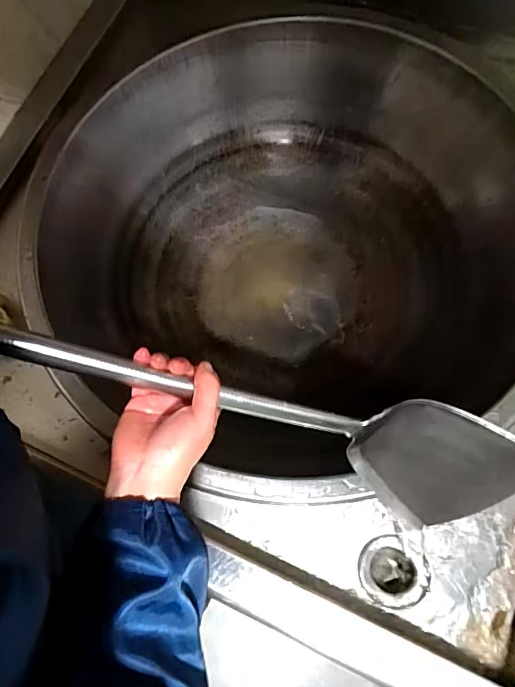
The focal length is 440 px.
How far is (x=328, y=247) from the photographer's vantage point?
0.861m

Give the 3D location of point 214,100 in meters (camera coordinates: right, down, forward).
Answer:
(-0.084, -0.403, 0.805)

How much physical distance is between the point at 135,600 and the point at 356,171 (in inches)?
30.50

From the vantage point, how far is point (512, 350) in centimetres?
66.1

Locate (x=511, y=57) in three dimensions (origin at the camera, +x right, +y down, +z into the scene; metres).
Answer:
(0.370, -0.417, 0.772)

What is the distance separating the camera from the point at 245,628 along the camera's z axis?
1.088m

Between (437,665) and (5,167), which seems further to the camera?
(5,167)

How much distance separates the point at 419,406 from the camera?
16.32 inches

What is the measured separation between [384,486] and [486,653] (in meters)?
0.245

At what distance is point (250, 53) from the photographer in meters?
0.765

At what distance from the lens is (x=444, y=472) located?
0.441 m

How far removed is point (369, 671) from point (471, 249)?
0.623 meters

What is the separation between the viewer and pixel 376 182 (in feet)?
2.732

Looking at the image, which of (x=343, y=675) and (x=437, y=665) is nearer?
(x=437, y=665)

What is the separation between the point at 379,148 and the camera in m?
0.827

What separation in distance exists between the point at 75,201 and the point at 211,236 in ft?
0.818

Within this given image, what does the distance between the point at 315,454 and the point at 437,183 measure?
1.636 feet

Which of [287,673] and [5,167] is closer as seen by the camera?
[5,167]

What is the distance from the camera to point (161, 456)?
30.8 cm

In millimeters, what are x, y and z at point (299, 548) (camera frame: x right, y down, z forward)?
(48, 265, 544)

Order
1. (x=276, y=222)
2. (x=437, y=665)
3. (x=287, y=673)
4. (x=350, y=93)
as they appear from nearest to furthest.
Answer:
(x=437, y=665)
(x=350, y=93)
(x=276, y=222)
(x=287, y=673)

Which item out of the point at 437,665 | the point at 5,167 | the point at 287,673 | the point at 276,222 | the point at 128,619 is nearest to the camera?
the point at 128,619

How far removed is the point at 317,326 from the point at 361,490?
362 millimetres
